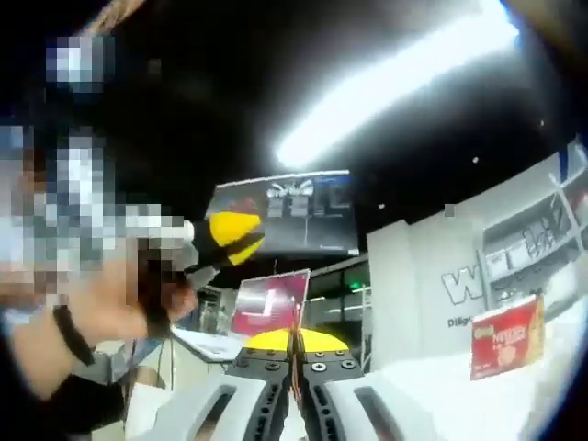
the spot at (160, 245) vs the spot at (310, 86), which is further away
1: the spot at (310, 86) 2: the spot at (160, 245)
1
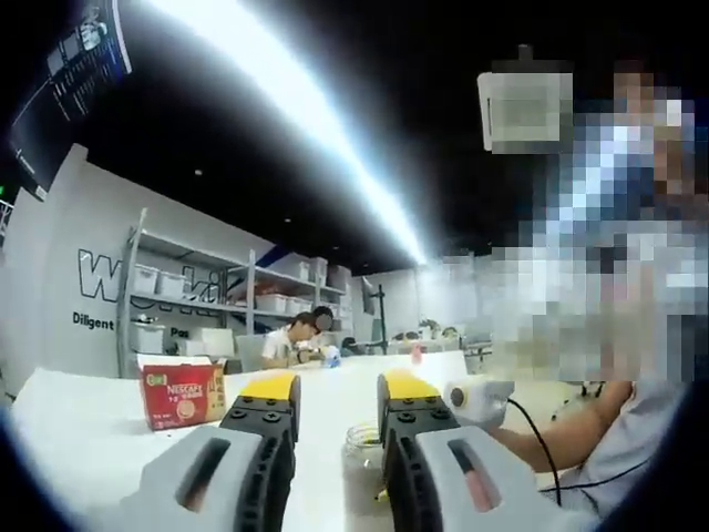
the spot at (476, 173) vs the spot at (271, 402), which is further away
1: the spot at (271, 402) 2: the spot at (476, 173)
2
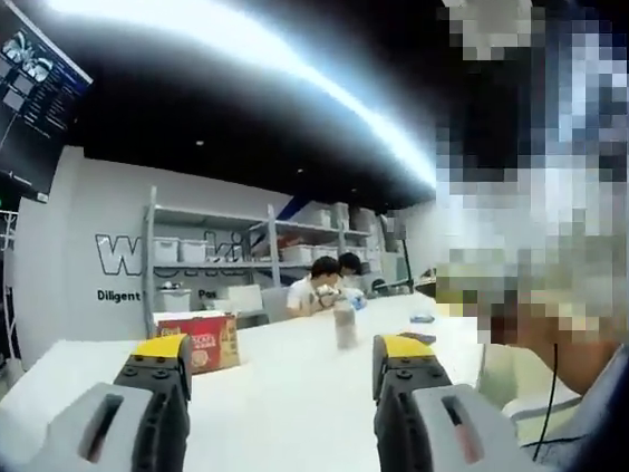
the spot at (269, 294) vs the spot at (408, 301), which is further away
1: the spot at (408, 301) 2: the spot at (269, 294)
2
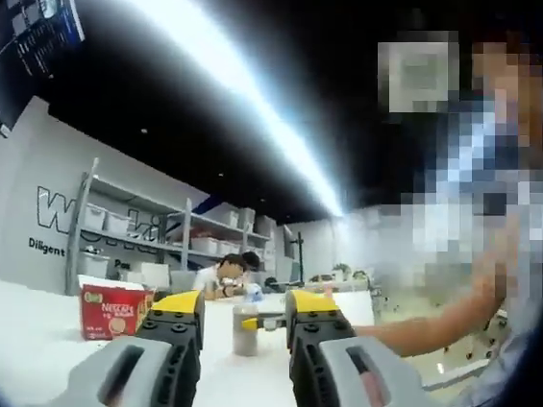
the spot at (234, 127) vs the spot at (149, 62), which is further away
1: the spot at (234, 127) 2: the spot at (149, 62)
1
